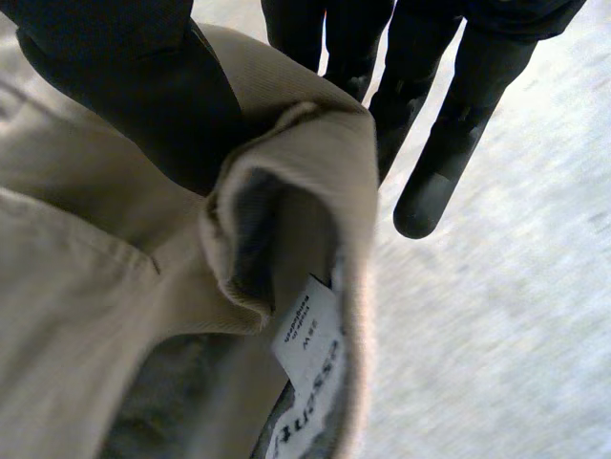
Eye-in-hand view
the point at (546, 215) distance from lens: 0.709 meters
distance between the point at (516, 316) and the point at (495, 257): 0.112 meters
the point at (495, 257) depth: 0.710 meters
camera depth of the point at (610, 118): 0.718 meters
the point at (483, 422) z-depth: 0.673 meters
